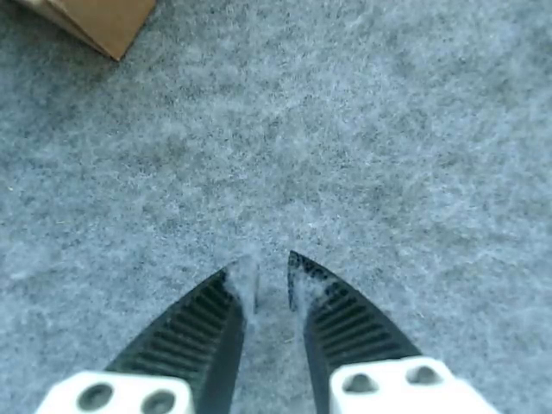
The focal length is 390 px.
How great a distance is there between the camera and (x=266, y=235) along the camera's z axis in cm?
13.3

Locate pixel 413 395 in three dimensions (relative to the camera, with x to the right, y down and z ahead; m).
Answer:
(0.025, 0.035, 0.071)

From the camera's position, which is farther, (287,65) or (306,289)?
(287,65)

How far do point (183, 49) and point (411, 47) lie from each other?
0.08 meters

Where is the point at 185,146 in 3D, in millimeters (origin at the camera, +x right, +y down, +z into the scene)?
(-32, -21, 138)

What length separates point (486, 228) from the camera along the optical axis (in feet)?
0.41

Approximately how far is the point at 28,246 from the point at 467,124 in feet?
0.52

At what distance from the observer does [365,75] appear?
13.3cm

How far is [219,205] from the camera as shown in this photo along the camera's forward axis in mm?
135

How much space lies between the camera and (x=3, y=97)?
0.15 meters

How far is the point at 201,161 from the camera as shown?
137mm

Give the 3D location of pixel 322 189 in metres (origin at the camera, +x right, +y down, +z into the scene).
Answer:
(0.016, -0.006, 0.132)

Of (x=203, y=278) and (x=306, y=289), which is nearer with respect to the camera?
(x=306, y=289)

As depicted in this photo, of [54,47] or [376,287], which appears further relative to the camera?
[54,47]

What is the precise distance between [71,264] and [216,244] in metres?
0.05

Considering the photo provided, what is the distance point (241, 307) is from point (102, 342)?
0.06 meters

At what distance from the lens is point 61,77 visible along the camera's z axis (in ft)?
0.48

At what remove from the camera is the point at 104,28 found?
0.13 metres

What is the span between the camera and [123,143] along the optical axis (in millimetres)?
141

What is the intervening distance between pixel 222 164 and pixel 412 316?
0.08m

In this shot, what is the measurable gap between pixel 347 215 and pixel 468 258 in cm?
4.0
